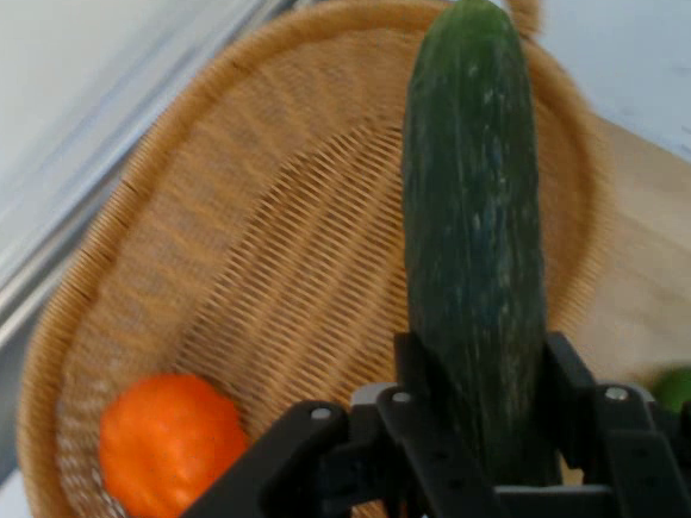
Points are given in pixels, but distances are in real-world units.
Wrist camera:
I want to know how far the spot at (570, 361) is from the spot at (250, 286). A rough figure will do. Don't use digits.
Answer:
Thirty-two centimetres
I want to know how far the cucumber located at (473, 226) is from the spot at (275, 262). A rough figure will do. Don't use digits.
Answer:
Thirty-one centimetres
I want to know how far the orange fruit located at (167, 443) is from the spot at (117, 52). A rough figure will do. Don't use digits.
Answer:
Thirty-five centimetres
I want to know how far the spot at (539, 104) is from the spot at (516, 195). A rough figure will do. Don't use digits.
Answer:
Twenty-five centimetres
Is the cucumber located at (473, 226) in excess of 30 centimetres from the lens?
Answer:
No
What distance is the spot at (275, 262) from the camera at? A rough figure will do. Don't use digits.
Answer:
Forty-five centimetres
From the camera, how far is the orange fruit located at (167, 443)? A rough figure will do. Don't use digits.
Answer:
Thirty-seven centimetres
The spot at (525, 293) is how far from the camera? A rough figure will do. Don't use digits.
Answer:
Sixteen centimetres
